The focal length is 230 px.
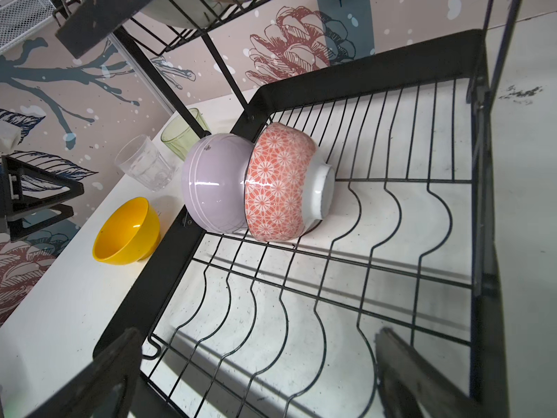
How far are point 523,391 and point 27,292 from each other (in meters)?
0.86

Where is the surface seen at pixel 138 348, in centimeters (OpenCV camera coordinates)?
(-5.5, 5.1, 8.8)

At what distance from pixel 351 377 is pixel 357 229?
120mm

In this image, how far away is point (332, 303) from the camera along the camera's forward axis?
20.7cm

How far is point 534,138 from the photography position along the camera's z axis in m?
0.24

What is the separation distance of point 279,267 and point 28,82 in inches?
28.13

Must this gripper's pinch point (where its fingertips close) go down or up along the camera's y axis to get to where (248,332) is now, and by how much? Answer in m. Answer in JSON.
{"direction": "down", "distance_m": 0.060}

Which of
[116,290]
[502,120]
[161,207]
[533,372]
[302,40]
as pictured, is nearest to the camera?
[533,372]

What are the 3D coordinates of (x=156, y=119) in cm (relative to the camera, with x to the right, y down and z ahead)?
(-41.5, -28.3, 75.2)

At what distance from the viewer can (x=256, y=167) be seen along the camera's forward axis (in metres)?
0.19

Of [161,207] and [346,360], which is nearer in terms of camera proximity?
[346,360]

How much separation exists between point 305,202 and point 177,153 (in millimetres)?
295

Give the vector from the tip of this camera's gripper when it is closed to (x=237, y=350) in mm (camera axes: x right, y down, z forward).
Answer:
(-31, 79, 132)

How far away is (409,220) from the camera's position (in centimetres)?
23.2

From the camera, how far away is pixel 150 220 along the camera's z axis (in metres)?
0.35

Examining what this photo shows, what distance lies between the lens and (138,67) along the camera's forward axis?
2.214ft

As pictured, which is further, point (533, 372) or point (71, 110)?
point (71, 110)

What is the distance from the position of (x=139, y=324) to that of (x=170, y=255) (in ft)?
0.25

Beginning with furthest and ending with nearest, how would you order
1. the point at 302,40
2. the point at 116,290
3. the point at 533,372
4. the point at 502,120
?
1. the point at 302,40
2. the point at 116,290
3. the point at 502,120
4. the point at 533,372

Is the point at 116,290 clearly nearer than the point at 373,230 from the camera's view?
No

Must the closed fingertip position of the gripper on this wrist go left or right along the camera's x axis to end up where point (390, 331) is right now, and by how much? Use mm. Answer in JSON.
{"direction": "right", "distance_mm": 51}

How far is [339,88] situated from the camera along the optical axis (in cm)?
35.0

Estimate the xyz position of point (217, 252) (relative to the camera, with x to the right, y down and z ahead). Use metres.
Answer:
(-0.085, 0.055, 0.314)

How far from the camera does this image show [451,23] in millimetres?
388

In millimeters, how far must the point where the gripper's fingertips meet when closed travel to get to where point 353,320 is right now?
139

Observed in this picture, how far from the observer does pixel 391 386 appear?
3.44 inches

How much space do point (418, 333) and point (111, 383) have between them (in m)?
0.20
